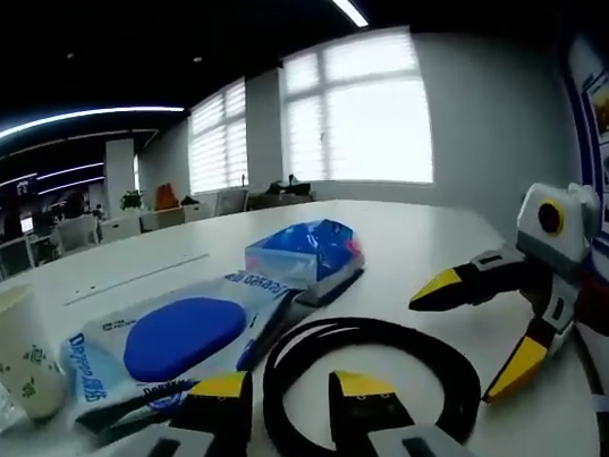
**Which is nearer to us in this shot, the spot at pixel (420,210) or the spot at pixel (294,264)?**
the spot at pixel (294,264)

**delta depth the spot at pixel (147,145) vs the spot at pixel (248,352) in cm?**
451.0cm

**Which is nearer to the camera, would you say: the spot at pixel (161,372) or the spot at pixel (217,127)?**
the spot at pixel (161,372)

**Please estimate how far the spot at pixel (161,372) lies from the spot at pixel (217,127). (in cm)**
414.6cm

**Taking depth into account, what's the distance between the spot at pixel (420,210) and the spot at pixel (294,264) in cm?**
109.9cm

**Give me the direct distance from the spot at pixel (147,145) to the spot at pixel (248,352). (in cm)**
622.3cm

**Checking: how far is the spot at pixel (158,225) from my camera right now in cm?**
268.0cm

